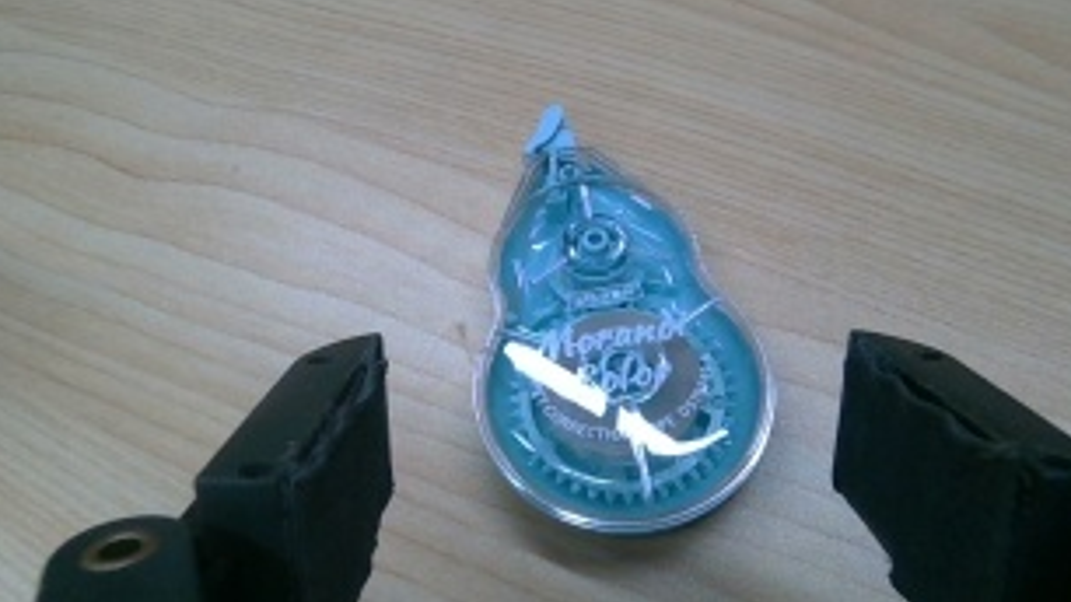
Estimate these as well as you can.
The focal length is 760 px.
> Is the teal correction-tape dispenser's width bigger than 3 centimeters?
Yes.
